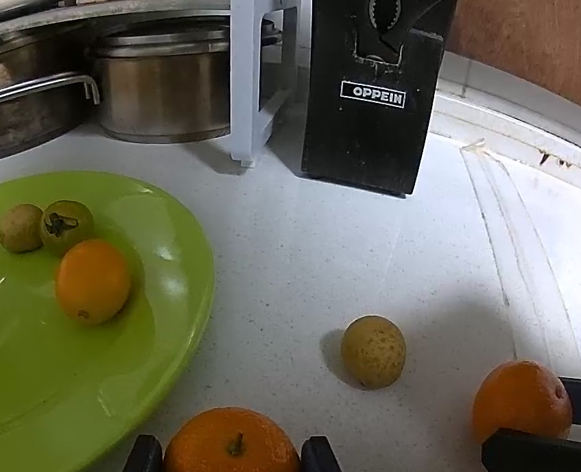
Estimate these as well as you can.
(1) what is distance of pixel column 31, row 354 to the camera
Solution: 14.7 centimeters, roughly.
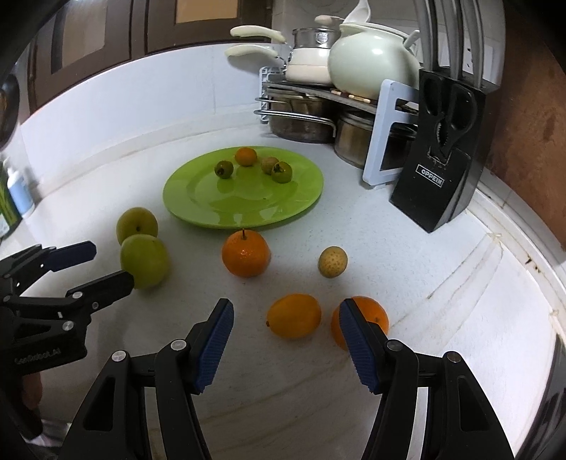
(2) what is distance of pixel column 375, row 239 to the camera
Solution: 23.5 centimeters, roughly.
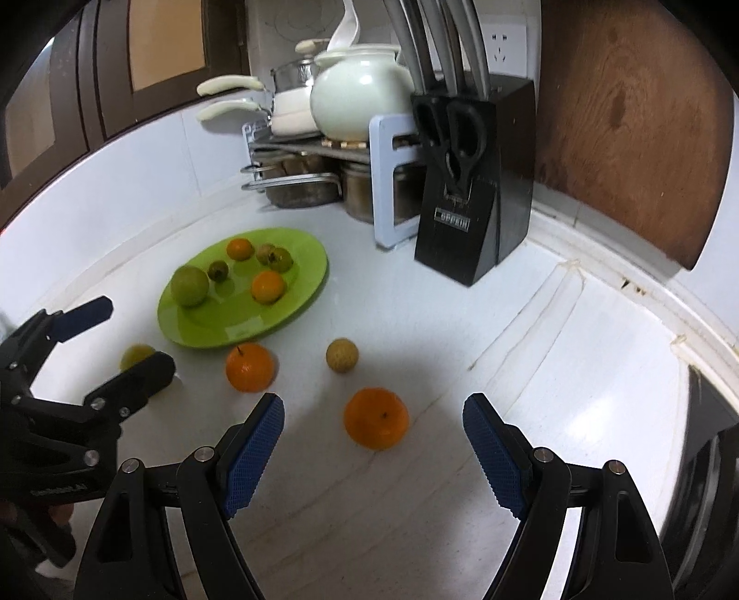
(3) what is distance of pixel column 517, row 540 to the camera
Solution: 4.4 centimeters, roughly.
